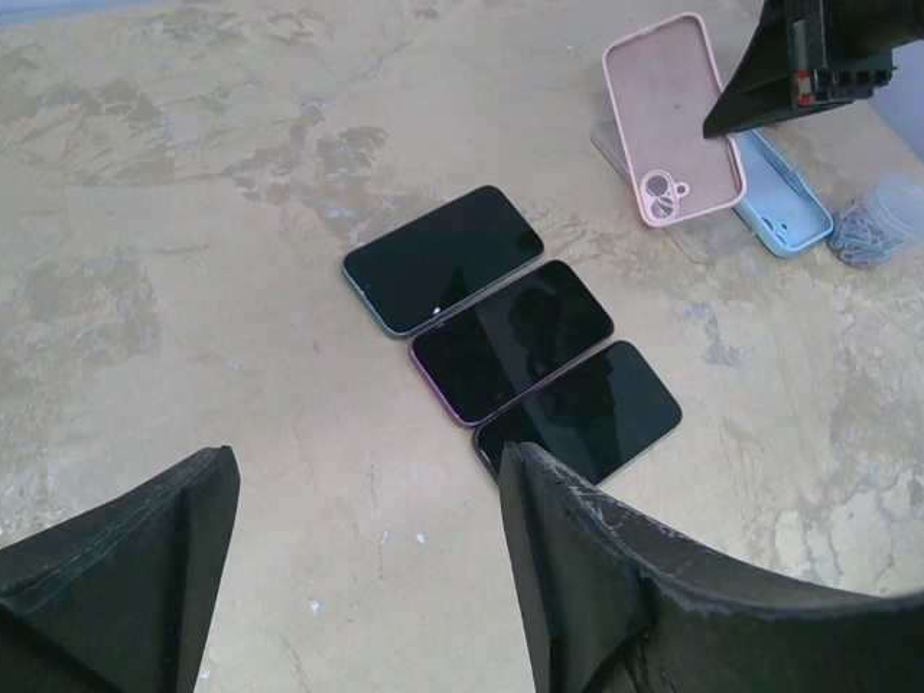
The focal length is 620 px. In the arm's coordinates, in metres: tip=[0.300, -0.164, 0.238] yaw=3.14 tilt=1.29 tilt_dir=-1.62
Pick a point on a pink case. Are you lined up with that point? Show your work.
Pink case: at (663, 83)
Going straight down, the gripper lands at: (320, 572)
Error right in the picture ≈ 0.236 m
Error up in the picture ≈ 0.351 m
Picture right, in the arm's axes = (cos(yaw), sin(yaw)) = (cos(3.14), sin(3.14)) = (-1.000, 0.002)
Picture up, in the arm's axes = (-sin(yaw), cos(yaw)) = (-0.002, -1.000)
Move = error right × picture right + error up × picture up = 0.236 × (-1.000, 0.002) + 0.351 × (-0.002, -1.000) = (-0.237, -0.351) m
New position = tip + move = (0.300, -0.164) + (-0.237, -0.351) = (0.063, -0.515) m
Length of the move = √((-0.237)² + (-0.351)²) = 0.424 m
Lined up (within 0.02 m)? 0.424 ≥ 0.02, so no
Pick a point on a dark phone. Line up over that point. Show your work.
Dark phone: at (433, 263)
Going straight down, the gripper lands at: (320, 572)
Error right in the picture ≈ 0.066 m
Error up in the picture ≈ 0.205 m
Picture right, in the arm's axes = (cos(yaw), sin(yaw)) = (cos(3.14), sin(3.14)) = (-1.000, 0.002)
Picture up, in the arm's axes = (-sin(yaw), cos(yaw)) = (-0.002, -1.000)
Move = error right × picture right + error up × picture up = 0.066 × (-1.000, 0.002) + 0.205 × (-0.002, -1.000) = (-0.066, -0.205) m
New position = tip + move = (0.300, -0.164) + (-0.066, -0.205) = (0.234, -0.369) m
Length of the move = √((-0.066)² + (-0.205)²) = 0.215 m
Already lined up (within 0.02 m)? 0.215 ≥ 0.02, so no
